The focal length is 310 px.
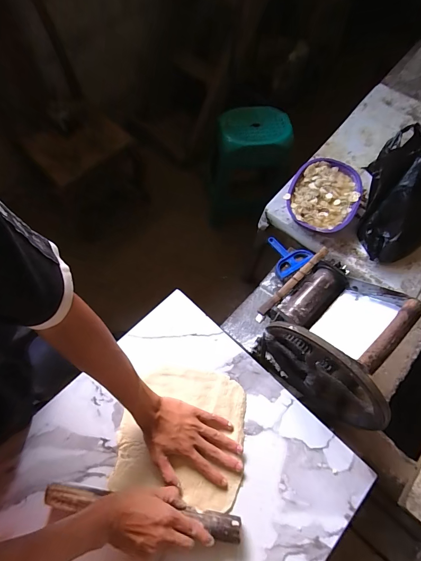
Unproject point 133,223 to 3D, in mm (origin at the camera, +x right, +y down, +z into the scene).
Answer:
(-463, -336, 1815)

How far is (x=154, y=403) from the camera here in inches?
20.24

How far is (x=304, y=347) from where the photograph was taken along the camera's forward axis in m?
0.616

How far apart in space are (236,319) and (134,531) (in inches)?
21.99

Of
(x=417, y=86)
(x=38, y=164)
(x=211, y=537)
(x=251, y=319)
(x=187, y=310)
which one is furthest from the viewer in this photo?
(x=417, y=86)

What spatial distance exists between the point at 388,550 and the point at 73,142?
6.033 ft

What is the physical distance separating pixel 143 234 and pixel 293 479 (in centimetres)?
164.8

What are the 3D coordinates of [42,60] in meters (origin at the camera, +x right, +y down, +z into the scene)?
(-0.704, -0.917, 1.261)

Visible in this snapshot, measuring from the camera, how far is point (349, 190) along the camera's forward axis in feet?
3.511

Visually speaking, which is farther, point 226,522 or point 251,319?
point 251,319

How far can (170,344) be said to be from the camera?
0.621 metres

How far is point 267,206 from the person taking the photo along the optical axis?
111.2 cm

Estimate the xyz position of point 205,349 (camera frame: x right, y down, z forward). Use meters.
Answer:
(-0.011, 0.139, 0.617)

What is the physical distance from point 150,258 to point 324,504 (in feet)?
5.307

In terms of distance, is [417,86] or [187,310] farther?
[417,86]

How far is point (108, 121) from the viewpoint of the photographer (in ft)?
4.897

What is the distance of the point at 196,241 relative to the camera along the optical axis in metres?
1.873

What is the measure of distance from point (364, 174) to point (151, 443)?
1.109 m

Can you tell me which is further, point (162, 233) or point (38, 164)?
point (162, 233)

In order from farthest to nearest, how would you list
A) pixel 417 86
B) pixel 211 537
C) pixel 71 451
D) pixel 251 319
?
pixel 417 86 > pixel 251 319 > pixel 71 451 > pixel 211 537

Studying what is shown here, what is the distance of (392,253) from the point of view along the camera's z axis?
96.9 cm

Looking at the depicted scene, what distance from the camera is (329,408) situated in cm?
66.6

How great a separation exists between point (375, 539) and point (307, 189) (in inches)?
40.31
